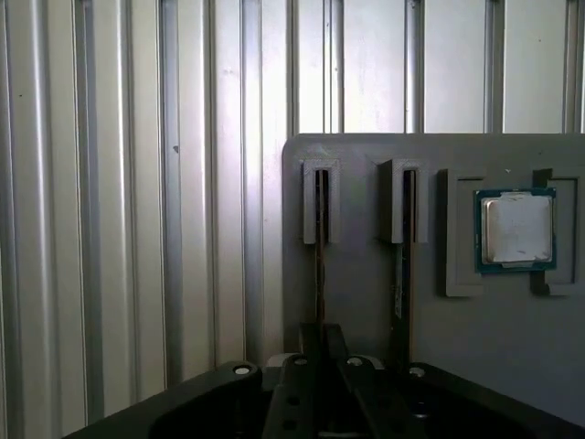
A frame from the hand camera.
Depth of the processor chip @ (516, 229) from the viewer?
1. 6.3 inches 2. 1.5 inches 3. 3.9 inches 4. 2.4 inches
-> 1. 6.3 inches
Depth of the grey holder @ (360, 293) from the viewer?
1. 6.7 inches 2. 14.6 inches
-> 1. 6.7 inches
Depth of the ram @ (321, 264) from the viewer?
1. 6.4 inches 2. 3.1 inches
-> 1. 6.4 inches
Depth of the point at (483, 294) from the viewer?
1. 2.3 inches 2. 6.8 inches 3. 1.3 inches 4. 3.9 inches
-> 2. 6.8 inches
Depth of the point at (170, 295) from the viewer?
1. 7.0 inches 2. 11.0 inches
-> 1. 7.0 inches
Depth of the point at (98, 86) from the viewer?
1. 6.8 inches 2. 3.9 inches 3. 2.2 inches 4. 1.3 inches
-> 1. 6.8 inches
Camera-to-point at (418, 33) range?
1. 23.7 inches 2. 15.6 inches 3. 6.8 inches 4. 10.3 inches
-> 3. 6.8 inches
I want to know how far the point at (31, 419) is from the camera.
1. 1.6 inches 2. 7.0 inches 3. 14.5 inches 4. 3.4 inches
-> 2. 7.0 inches
